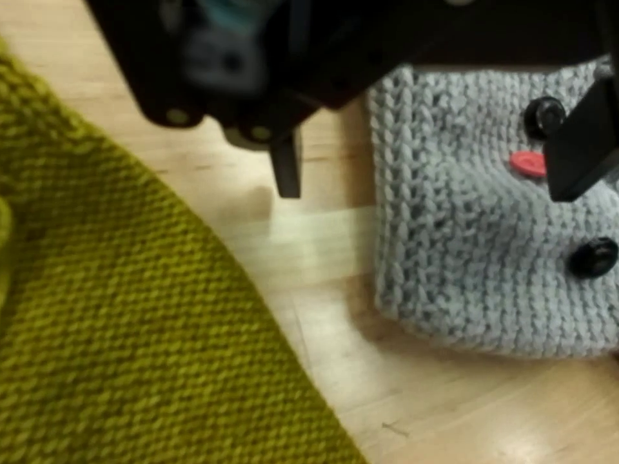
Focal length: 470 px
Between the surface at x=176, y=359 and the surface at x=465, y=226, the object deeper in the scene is the surface at x=465, y=226.
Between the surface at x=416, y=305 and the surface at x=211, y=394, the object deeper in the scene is the surface at x=416, y=305.
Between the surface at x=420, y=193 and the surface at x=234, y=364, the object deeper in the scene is the surface at x=420, y=193.
